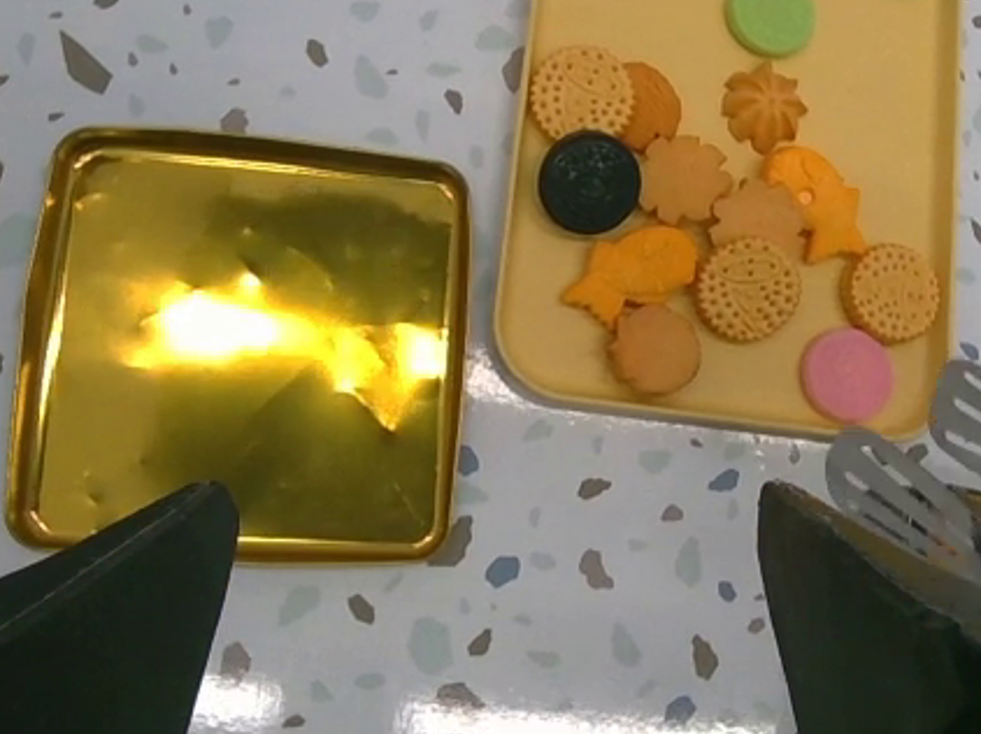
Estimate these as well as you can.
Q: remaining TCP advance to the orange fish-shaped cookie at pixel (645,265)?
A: about 215 mm
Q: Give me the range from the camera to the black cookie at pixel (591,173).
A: about 399 mm
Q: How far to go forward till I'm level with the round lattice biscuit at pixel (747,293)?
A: about 210 mm
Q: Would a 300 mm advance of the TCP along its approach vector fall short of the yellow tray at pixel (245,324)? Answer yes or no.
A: no
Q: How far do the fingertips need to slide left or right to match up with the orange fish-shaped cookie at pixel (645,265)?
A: right 55 mm
